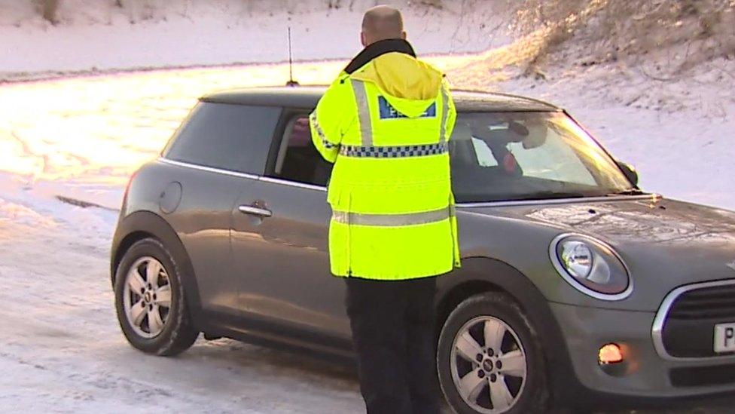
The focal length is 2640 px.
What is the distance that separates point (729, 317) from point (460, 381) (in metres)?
1.25

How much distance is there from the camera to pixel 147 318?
14078 millimetres

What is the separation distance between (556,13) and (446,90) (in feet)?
89.4

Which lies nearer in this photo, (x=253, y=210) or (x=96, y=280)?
(x=253, y=210)

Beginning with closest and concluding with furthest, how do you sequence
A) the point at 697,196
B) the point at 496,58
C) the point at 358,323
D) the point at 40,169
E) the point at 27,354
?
the point at 358,323 → the point at 27,354 → the point at 697,196 → the point at 40,169 → the point at 496,58

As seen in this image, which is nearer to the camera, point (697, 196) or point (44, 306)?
point (44, 306)

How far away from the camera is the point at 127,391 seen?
1250 cm

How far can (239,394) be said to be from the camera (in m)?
12.5

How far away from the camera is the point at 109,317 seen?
1608 centimetres

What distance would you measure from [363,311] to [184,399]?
2889 millimetres

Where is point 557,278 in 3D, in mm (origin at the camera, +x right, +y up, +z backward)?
(757, -285, -10508)

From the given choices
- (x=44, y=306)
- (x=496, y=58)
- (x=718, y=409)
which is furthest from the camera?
(x=496, y=58)

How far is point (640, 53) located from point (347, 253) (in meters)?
25.2

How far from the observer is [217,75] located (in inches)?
2557

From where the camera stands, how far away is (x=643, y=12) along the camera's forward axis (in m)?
35.0

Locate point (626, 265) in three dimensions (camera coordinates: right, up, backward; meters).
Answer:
(1.03, -0.23, -10.51)

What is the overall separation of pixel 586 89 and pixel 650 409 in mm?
23385

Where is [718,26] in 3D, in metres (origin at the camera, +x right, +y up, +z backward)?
(4.42, 2.28, -33.31)

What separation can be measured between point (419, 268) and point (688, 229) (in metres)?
2.41

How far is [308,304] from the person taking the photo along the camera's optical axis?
1219 cm

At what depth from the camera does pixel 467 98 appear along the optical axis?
42.3 ft

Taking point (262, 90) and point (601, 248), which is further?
point (262, 90)

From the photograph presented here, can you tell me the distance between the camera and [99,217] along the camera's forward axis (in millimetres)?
24453
